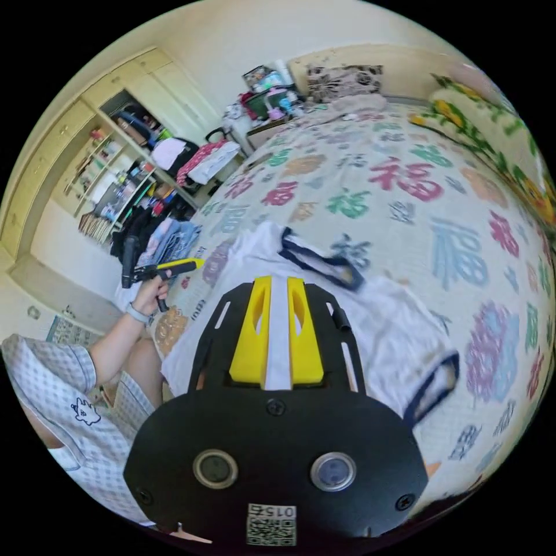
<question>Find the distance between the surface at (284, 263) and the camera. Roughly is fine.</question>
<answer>0.33 metres</answer>
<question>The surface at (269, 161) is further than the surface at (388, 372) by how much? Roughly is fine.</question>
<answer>0.46 metres</answer>
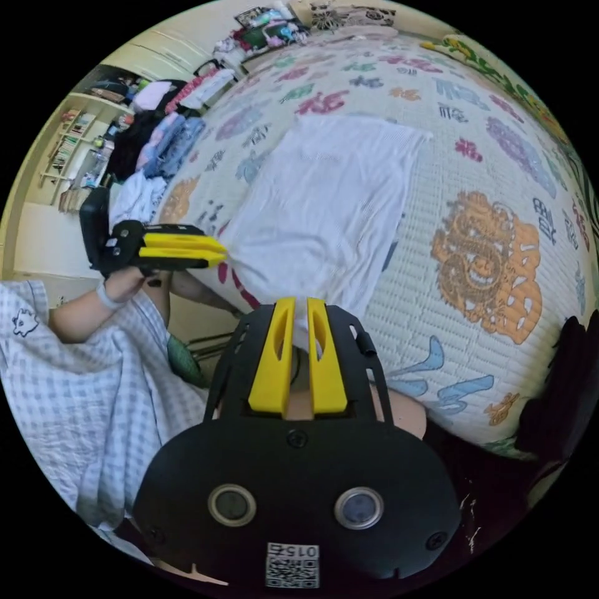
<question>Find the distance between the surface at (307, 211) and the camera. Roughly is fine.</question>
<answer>0.20 metres</answer>
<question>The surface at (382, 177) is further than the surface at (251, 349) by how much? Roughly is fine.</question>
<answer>0.08 metres</answer>
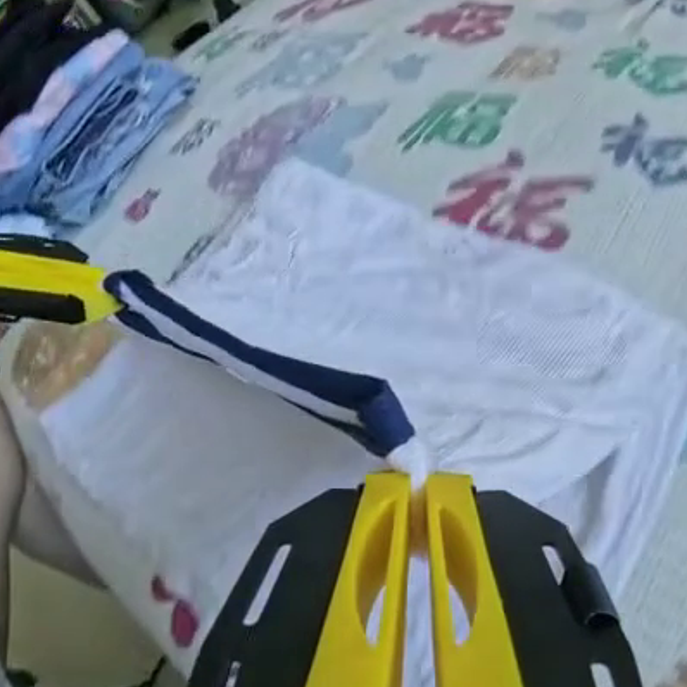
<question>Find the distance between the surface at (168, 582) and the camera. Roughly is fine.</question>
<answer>0.29 metres</answer>
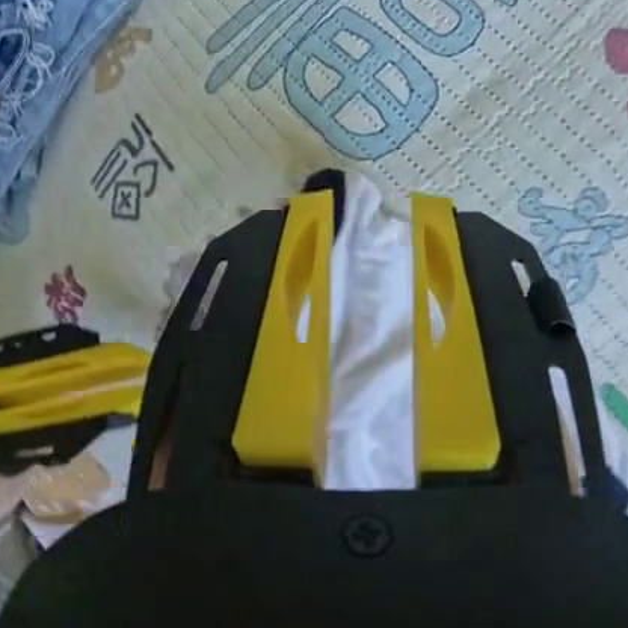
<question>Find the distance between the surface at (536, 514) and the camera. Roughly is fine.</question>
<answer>0.05 metres</answer>
